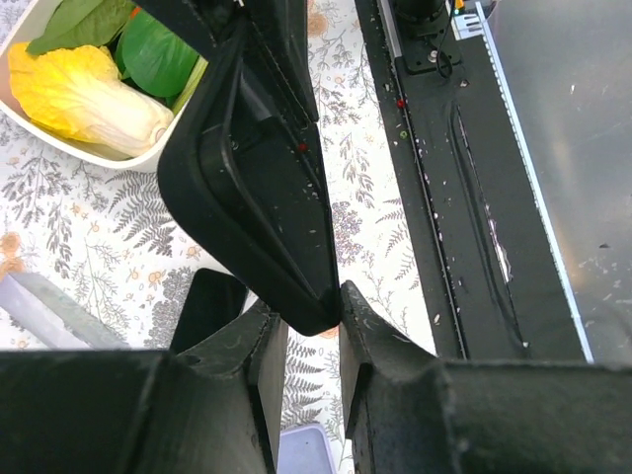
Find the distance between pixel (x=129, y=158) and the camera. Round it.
18 in
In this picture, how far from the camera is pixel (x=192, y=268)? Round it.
19 in
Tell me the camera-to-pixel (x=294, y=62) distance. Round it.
7 in
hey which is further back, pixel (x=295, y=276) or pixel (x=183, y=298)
pixel (x=183, y=298)
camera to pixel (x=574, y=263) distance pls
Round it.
17 in
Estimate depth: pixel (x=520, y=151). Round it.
18 in
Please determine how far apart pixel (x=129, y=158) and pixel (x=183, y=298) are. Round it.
7 in
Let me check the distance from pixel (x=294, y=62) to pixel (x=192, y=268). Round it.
14 in
